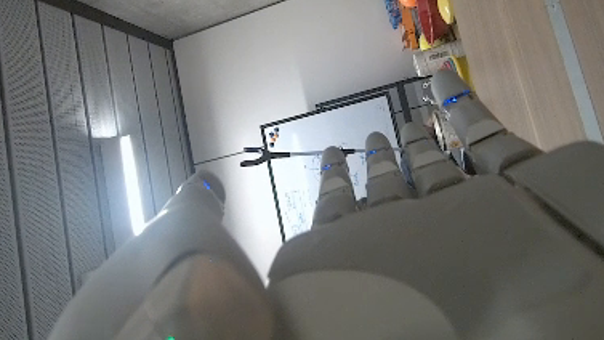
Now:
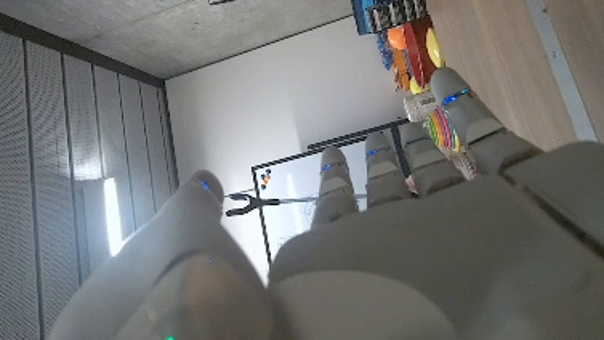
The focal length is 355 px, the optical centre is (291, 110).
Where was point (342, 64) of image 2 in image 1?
[349, 24]
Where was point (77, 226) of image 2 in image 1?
[97, 181]
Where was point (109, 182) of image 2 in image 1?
[125, 139]
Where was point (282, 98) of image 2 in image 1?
[289, 58]
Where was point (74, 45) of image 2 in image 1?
[83, 5]
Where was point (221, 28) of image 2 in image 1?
out of view
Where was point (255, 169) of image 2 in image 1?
[264, 127]
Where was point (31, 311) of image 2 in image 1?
[61, 257]
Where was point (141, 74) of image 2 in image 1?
[150, 35]
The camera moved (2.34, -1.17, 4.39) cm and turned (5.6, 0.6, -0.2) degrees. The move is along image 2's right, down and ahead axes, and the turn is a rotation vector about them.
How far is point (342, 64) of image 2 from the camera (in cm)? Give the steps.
In image 1: (349, 24)
Lens distortion: small, but non-square pixels can throw off triangulation
Depth by eye ≈ 230.8 cm
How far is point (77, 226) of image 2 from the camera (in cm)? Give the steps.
In image 1: (97, 181)
Lens distortion: small, but non-square pixels can throw off triangulation
Depth by eye ≈ 164.6 cm
